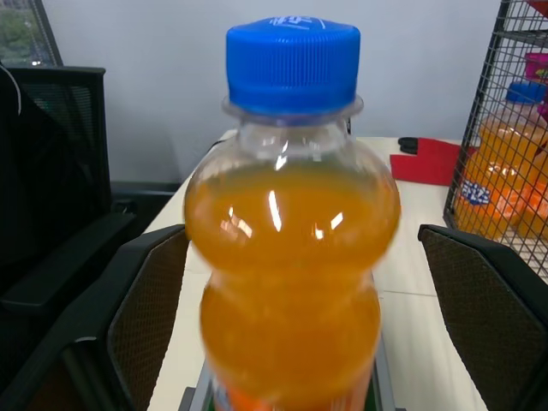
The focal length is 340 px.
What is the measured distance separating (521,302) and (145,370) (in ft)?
0.238

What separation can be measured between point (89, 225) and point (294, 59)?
2.423ft

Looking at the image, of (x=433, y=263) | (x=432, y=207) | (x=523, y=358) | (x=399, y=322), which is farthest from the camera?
(x=432, y=207)

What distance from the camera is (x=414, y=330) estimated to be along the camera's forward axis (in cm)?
27.1

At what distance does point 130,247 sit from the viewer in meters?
0.076

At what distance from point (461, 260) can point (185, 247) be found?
0.238 feet

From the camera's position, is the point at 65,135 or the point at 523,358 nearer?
the point at 523,358

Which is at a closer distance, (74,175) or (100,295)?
(100,295)

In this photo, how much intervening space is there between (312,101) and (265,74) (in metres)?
0.011

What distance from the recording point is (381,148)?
0.583 meters

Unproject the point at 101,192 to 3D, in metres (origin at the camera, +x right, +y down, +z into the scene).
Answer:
(-0.401, -0.033, 0.786)

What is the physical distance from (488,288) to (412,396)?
7.82 inches

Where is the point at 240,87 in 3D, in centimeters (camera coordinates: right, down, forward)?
(-0.7, -2.5, 7.2)

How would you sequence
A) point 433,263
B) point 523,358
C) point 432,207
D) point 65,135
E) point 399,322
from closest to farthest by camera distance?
point 523,358
point 433,263
point 399,322
point 432,207
point 65,135

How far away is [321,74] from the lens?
63 millimetres

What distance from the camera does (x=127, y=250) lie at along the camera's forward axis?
74mm

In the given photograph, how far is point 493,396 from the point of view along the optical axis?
2.67 inches

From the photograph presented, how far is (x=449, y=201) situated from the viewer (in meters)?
0.395

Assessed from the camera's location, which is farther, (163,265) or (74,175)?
(74,175)

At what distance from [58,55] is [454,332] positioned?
113.7cm

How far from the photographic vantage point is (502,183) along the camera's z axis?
32.0 cm

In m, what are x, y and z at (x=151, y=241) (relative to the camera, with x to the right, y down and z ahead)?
(-0.028, 0.008, 0.078)

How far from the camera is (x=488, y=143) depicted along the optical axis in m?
0.322
